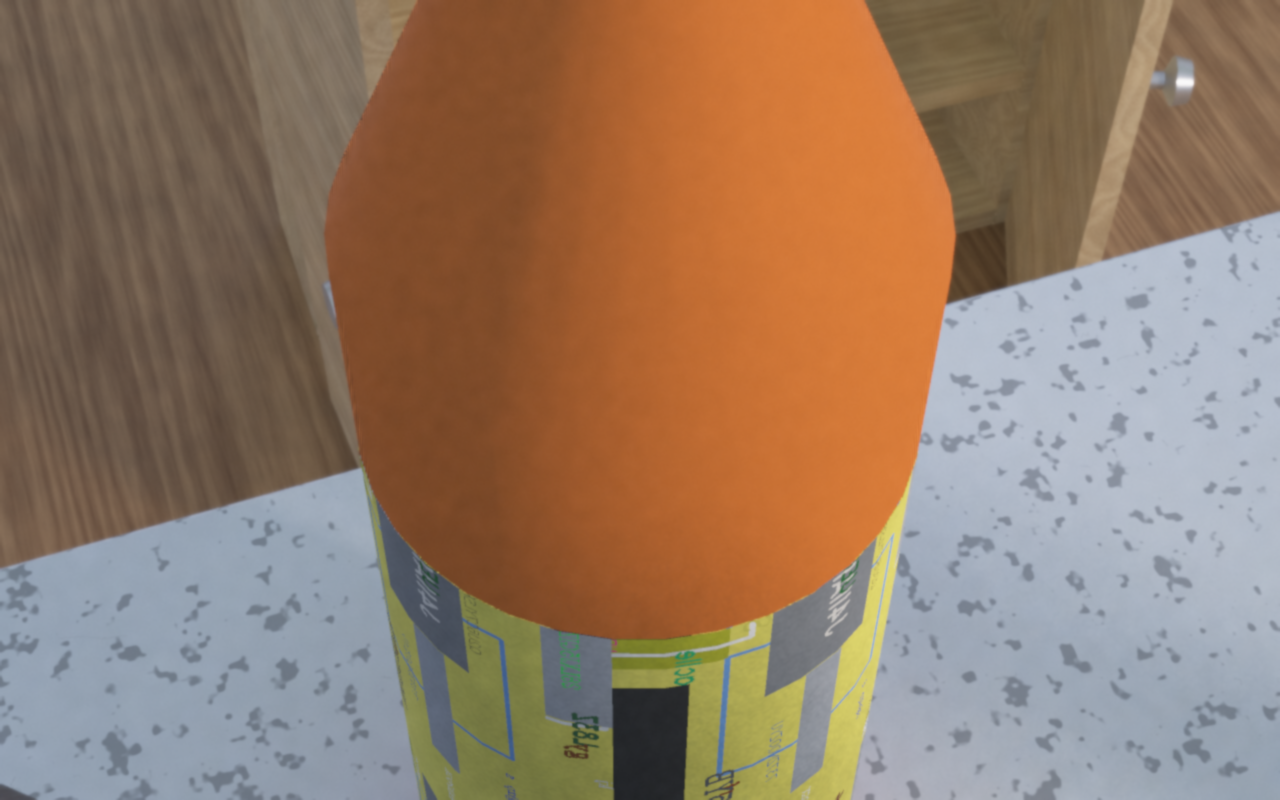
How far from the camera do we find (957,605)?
0.434 metres

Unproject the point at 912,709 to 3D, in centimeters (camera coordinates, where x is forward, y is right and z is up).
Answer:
(41.8, 5.5, -6.3)

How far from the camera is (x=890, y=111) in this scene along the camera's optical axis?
22.8cm

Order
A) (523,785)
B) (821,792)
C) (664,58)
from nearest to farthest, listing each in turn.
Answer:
(664,58)
(523,785)
(821,792)

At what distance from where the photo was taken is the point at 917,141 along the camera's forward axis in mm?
237

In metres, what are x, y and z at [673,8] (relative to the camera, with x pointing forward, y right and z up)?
(0.201, 0.003, 0.038)

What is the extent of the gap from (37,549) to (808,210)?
1.243 meters

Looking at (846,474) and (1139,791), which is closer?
(846,474)

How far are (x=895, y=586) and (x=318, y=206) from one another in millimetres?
799

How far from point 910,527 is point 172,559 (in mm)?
159

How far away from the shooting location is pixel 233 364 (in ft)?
4.846

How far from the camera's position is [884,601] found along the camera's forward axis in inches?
11.37

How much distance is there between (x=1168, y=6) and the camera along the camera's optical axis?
1059 millimetres

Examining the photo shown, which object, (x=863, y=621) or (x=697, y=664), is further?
(x=863, y=621)

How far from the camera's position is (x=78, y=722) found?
16.36 inches

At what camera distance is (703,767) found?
0.930 ft

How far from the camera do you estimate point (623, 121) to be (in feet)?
0.676

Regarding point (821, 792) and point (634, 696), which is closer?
point (634, 696)

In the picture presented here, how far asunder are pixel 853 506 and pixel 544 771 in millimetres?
67

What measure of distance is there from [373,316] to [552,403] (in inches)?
0.99

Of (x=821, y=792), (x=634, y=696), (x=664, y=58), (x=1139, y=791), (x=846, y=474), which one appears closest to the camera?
(x=664, y=58)

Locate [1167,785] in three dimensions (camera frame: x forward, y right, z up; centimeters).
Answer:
(40.8, 10.5, -7.6)

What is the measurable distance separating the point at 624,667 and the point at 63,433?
1245mm
